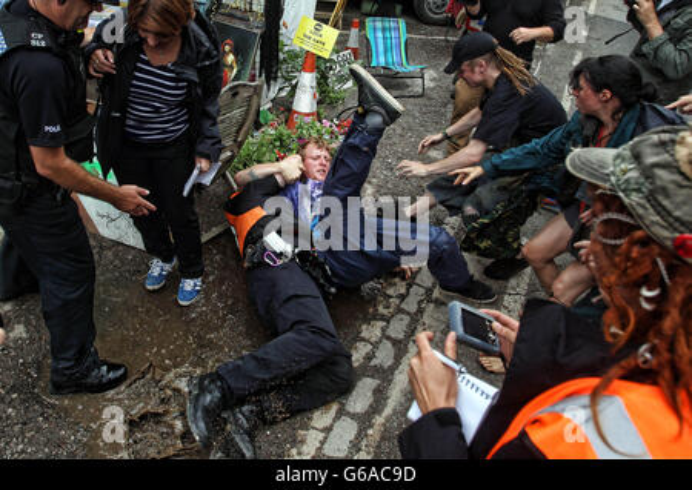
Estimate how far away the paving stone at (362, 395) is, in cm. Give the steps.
Edge pixels: (372, 378), (352, 413)
Real size: about 25.8 cm
Size in the image = sqrt((372 - 352)^2 + (413 - 378)^2) = 40 px
Focal length: about 500 px
Distance from the camera = focal length * real size / size in the image = 500 * 25.8 / 40 = 322.5 cm
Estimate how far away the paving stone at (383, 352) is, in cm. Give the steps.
Edge pixels: (388, 341), (376, 366)
Real size: about 20.0 cm
Size in the image = sqrt((388 - 376)^2 + (366 - 341)^2) = 28 px
Distance from the camera = focal length * real size / size in the image = 500 * 20.0 / 28 = 357.1 cm
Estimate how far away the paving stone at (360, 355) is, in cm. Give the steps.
Edge pixels: (370, 344), (353, 364)
Real size: about 19.1 cm
Size in the image = sqrt((370 - 353)^2 + (364 - 344)^2) = 26 px
Distance from the camera = focal length * real size / size in the image = 500 * 19.1 / 26 = 367.3 cm
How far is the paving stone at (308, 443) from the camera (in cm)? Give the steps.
Edge pixels: (317, 429), (298, 458)
Real size: about 20.2 cm
Size in the image = sqrt((317 - 298)^2 + (458 - 429)^2) = 35 px
Distance from the camera = focal length * real size / size in the image = 500 * 20.2 / 35 = 288.6 cm
